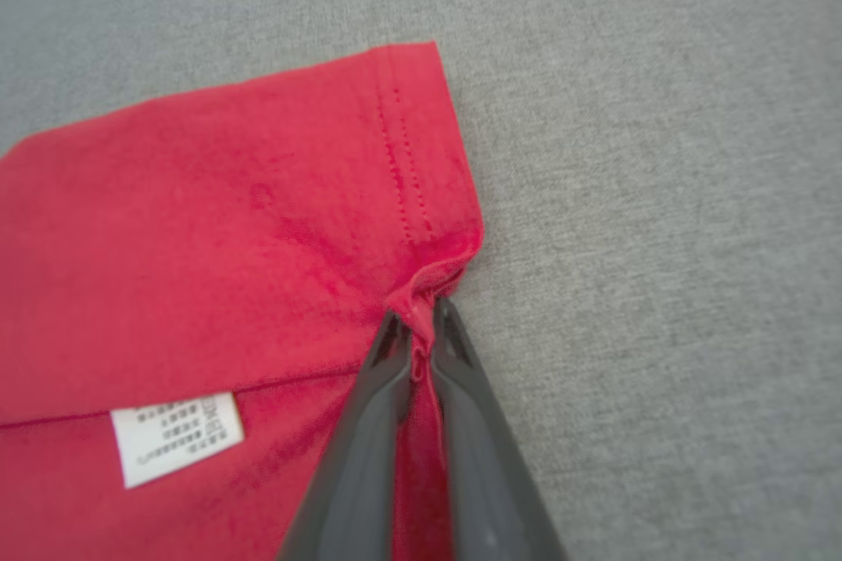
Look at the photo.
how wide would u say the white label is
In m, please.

I'd put it at 0.015 metres.

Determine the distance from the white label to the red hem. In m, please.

approx 0.064 metres

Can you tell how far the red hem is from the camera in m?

It's roughly 0.087 metres from the lens.

